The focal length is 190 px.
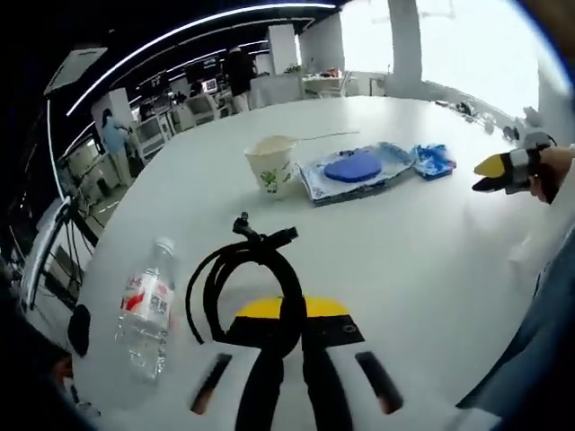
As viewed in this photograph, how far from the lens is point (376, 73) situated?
8.287 feet

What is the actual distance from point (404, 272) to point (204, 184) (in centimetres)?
38.7

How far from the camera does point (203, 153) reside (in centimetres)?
51.4

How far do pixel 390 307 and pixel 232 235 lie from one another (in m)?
0.213

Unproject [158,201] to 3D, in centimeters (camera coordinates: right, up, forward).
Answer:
(-31.1, 2.6, 35.5)

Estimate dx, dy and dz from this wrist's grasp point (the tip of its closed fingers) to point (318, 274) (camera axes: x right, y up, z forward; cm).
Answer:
(2.8, -1.5, 6.9)

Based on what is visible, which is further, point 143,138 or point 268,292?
point 143,138

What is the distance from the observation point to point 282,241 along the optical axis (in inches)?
5.02

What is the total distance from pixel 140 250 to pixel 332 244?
0.319m

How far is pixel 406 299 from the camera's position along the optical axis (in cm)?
15.2

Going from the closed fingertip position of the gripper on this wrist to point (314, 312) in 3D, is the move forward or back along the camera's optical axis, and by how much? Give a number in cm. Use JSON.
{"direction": "back", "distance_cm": 3.2}

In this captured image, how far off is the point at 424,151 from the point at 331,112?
44.5 centimetres

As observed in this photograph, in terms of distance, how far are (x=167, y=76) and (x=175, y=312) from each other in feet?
12.165

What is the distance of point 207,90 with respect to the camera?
2.553 m

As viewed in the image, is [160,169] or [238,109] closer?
[160,169]

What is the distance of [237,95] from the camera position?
2.164 metres

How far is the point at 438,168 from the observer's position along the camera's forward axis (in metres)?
0.295

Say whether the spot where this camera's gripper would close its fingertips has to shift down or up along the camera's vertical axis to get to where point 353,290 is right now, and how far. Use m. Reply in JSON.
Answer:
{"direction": "down", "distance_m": 0.027}

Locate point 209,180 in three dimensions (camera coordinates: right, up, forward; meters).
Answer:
(-0.181, 0.069, 0.376)

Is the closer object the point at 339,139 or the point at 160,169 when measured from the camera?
the point at 339,139

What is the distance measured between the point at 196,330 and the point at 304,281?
13.1cm

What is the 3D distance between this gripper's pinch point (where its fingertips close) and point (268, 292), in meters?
0.073

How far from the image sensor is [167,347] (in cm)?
13.6

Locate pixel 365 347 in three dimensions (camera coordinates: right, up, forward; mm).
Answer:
(29, -56, 60)

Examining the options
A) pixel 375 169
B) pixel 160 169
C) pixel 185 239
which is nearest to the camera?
pixel 185 239

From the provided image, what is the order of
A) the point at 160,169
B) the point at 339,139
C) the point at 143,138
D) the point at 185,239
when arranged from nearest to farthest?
the point at 185,239 < the point at 339,139 < the point at 160,169 < the point at 143,138

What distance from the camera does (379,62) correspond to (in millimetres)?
2346
